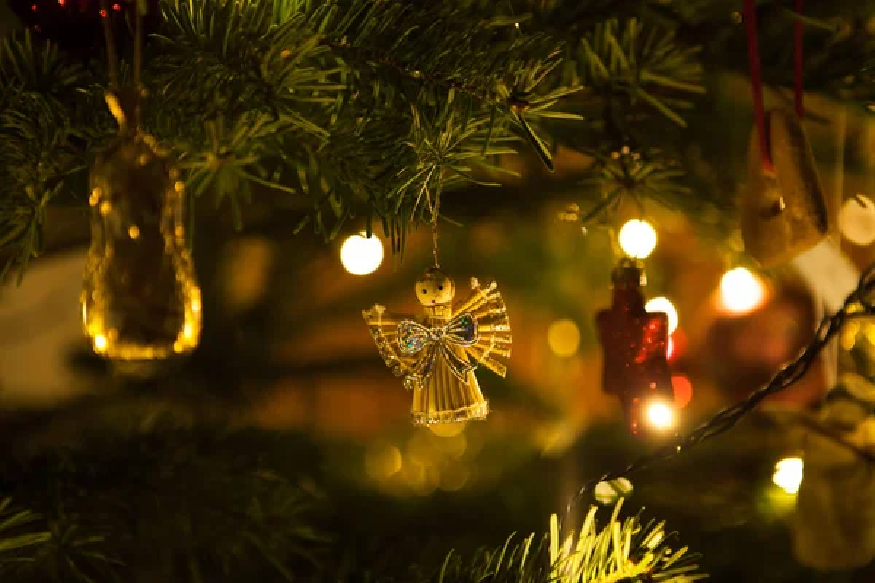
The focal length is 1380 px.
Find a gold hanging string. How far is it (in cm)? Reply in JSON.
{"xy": [435, 220], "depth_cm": 52.5}
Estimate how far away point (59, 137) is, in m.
0.516
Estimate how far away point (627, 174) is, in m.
0.605
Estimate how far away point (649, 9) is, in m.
0.598
